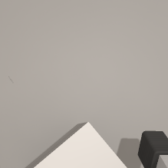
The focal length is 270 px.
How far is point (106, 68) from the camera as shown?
0.154 metres

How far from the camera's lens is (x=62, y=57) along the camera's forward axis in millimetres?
151

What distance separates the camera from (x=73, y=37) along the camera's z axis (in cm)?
15.4

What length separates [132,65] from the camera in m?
0.157

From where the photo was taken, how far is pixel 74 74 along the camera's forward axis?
151mm
